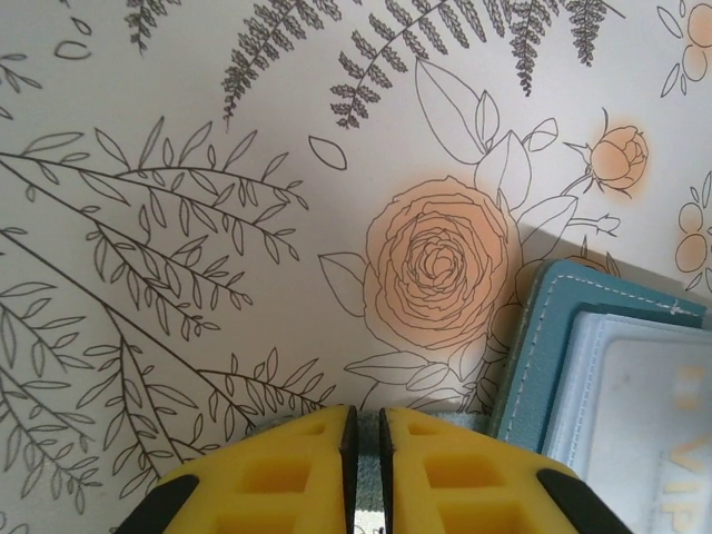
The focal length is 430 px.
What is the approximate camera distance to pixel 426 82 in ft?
0.303

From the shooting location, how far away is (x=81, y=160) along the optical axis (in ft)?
0.243

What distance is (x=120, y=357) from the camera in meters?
0.079

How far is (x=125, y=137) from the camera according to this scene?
0.076 m

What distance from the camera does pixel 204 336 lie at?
84 millimetres

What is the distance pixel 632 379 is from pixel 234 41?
115 mm

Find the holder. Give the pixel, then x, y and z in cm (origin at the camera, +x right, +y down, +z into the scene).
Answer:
(535,355), at (4.0, 2.0, 9.8)

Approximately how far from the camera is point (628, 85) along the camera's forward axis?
0.109 metres

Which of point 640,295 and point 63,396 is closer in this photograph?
point 63,396

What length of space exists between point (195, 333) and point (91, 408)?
2.2 cm

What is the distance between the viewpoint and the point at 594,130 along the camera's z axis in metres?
0.108

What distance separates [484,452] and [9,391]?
3.21 inches

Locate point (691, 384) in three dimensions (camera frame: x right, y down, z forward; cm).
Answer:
(8.5, 3.0, 11.0)

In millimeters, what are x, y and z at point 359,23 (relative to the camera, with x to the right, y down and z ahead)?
(0, -49, 86)

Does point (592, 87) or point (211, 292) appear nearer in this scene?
point (211, 292)

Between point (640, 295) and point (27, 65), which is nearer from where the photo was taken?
point (27, 65)

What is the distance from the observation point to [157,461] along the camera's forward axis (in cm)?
8.3

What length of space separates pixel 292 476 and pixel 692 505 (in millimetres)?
113
